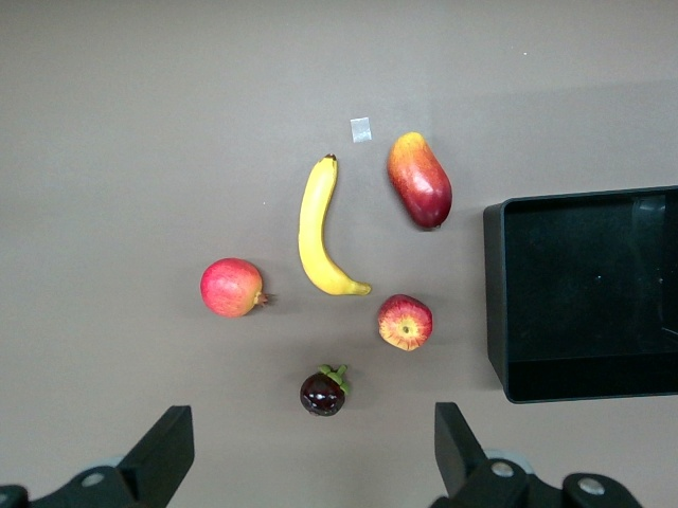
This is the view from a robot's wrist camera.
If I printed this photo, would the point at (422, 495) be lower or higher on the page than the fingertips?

lower

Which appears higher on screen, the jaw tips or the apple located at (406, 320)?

the apple located at (406, 320)

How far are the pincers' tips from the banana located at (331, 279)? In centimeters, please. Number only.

37.3

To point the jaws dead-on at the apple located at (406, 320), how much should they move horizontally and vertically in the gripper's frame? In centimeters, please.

8.9 right and 4.4 down

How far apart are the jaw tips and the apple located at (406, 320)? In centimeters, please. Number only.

35.8

